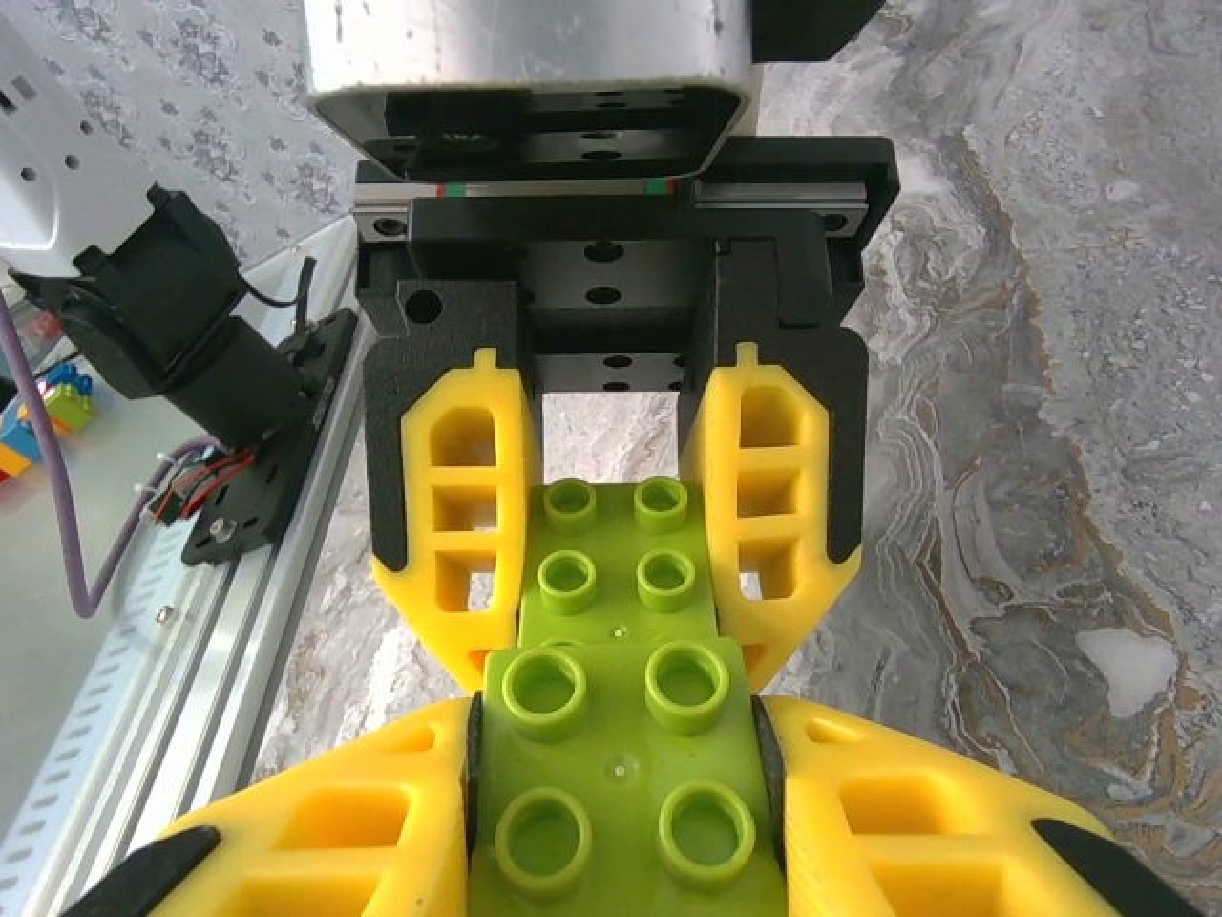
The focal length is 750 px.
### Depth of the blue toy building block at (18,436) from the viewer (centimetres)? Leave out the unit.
64.2

